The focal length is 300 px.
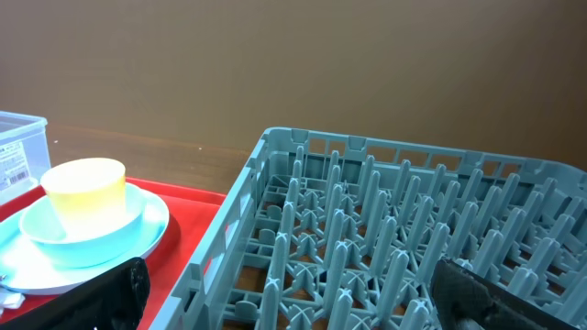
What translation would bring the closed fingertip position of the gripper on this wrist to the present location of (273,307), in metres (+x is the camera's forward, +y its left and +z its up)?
(0.123, 0.012, -0.071)

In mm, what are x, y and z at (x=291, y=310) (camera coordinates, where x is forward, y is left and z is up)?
(269, 0, -133)

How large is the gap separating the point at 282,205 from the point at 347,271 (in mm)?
156

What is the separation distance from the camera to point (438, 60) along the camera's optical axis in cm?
51.0

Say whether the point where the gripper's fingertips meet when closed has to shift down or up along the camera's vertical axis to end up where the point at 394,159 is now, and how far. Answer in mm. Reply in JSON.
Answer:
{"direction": "up", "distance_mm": 43}

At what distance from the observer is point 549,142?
534 mm

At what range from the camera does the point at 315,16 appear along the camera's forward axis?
0.513m

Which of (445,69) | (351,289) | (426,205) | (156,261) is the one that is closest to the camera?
(351,289)

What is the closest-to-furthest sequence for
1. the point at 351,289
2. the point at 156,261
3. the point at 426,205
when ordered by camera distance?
1. the point at 351,289
2. the point at 156,261
3. the point at 426,205

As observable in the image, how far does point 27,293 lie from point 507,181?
587 millimetres

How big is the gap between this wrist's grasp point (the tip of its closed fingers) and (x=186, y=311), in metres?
0.143

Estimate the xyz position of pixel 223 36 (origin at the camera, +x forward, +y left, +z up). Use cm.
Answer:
(55.1, 12.5, 23.8)

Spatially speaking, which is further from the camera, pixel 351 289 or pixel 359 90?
pixel 359 90

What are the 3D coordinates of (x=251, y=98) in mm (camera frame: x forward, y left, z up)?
(591, 77, 130)

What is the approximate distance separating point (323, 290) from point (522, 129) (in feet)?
1.603

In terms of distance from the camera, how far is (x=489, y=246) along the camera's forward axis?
0.321 m

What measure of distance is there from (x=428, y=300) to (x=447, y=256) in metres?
0.092

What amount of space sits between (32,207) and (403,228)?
0.436m

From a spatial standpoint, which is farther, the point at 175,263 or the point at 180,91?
the point at 180,91

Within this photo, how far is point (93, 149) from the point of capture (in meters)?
0.586

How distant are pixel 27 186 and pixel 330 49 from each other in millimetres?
512

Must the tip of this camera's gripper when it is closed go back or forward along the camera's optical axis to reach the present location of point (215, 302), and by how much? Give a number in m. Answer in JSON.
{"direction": "forward", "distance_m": 0.151}

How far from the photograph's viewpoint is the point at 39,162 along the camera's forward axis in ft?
1.390

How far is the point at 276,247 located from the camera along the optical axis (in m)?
0.258

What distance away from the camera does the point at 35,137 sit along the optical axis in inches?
16.06

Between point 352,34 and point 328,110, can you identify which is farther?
point 328,110

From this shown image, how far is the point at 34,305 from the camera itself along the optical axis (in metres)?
0.272
